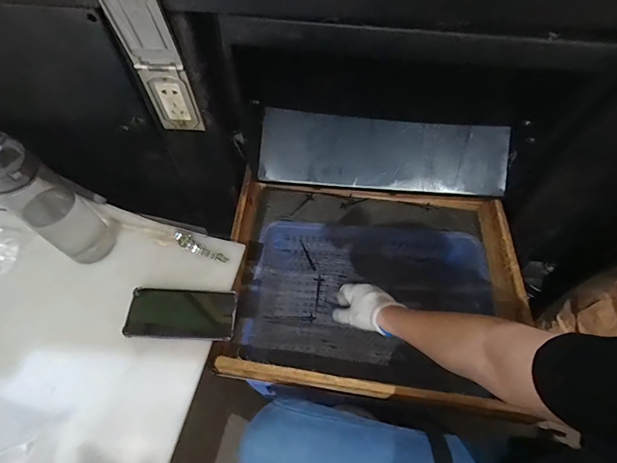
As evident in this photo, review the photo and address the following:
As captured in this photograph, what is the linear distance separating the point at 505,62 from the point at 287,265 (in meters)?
0.504

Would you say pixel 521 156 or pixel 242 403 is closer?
pixel 521 156

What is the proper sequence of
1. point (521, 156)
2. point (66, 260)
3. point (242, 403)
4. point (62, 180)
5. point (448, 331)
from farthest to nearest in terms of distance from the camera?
point (242, 403) → point (521, 156) → point (66, 260) → point (62, 180) → point (448, 331)

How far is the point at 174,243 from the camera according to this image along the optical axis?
0.603 meters

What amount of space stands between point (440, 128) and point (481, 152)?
0.092 m

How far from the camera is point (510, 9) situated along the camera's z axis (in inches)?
15.37

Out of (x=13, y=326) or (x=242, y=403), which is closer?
(x=13, y=326)

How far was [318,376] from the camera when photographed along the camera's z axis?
570 millimetres

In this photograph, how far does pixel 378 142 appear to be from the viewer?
726 millimetres

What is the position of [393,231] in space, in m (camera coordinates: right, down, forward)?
(0.188, 0.001, 0.807)

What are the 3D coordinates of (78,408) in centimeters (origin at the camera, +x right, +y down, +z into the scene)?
(-30.7, 23.6, 48.7)

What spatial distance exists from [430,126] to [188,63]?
461 millimetres

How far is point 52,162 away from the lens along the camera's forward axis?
2.290 ft

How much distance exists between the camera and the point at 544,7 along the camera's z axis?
1.272ft

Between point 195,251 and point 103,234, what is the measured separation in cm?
14.6

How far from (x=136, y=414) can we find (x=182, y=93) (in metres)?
0.453

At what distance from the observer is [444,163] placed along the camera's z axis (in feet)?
2.379

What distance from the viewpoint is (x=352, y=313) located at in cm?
63.6

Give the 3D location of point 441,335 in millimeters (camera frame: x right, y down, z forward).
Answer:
(170, 133, 466)

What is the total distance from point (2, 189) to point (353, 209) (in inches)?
23.88

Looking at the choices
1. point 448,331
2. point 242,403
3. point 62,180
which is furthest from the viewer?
point 242,403

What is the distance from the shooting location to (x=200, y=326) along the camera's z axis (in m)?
0.571

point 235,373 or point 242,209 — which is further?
point 242,209
